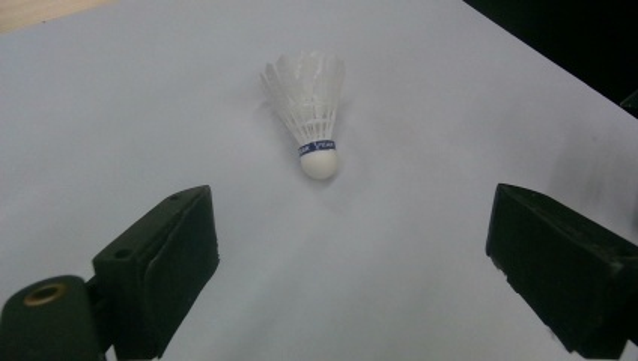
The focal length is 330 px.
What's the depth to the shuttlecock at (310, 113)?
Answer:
22.0 centimeters
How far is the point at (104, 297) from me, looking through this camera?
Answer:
6.2 centimeters
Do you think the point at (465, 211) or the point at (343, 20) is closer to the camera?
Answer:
the point at (465, 211)
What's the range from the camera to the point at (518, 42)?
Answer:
39.2 centimeters
